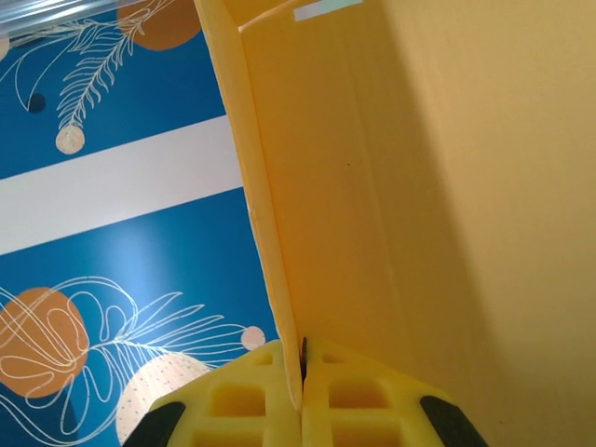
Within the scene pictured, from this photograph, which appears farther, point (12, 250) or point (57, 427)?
point (12, 250)

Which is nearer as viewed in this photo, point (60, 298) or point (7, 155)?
point (60, 298)

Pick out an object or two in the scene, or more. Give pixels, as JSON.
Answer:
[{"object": "paper box", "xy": [419, 186]}]

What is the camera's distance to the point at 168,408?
0.199ft

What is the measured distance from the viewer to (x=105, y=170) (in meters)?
0.60

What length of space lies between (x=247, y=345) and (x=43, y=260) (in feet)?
1.17

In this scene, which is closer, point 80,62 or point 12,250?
point 12,250

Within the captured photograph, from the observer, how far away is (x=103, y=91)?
2.035 ft

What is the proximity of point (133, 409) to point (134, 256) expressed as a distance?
0.23 m

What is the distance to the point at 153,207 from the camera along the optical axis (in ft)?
1.91

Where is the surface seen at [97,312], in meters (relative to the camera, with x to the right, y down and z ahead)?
(-0.312, 0.139, 0.563)

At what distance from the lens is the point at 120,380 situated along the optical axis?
1.793 ft

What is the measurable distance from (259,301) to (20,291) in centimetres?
38.3

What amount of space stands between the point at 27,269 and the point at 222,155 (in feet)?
1.18

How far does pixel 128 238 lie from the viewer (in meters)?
0.58

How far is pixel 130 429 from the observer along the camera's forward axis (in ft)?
1.76

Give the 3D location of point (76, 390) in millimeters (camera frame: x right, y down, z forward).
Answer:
(-336, 254, 549)

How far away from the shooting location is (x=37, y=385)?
1.816ft
